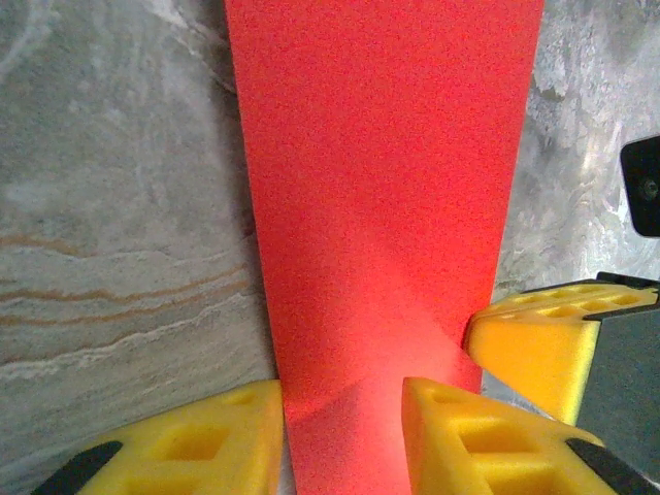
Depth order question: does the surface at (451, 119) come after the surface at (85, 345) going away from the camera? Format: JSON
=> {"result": true}
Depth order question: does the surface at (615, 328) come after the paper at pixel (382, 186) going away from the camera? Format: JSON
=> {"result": true}
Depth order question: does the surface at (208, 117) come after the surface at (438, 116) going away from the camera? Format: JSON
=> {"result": false}
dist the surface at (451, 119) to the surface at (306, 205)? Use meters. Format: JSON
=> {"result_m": 0.050}
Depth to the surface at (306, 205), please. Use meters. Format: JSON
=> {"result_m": 0.082}
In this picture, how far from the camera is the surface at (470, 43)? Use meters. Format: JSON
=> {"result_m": 0.102}
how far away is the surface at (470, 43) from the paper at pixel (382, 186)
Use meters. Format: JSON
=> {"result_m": 0.045}
